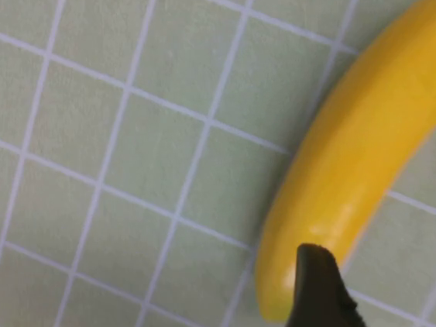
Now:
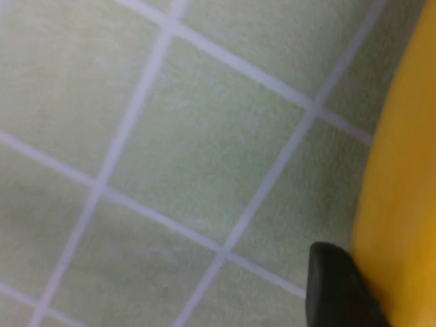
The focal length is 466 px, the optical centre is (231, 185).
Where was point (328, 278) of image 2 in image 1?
on the gripper
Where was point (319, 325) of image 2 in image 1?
on the gripper
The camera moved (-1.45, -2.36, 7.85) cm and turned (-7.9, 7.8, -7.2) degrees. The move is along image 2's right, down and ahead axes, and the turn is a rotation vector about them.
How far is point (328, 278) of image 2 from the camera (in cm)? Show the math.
In image 1: it moves with the camera, so can't triangulate
Estimated depth ≈ 9.7 cm
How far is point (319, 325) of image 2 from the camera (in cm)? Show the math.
In image 1: it moves with the camera, so can't triangulate
Estimated depth ≈ 7.9 cm
